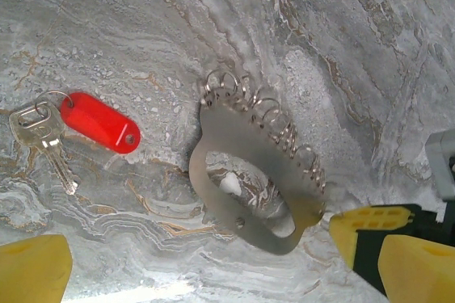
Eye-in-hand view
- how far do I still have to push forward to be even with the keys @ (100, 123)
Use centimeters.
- 9.7 centimeters or so.
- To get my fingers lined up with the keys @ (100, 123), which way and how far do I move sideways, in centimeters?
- 7.1 centimeters left, roughly.
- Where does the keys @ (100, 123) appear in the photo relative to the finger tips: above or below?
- In the photo, the keys @ (100, 123) is above the finger tips.
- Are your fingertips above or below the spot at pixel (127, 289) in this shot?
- The fingertips appear above the spot at pixel (127, 289) in the shot.
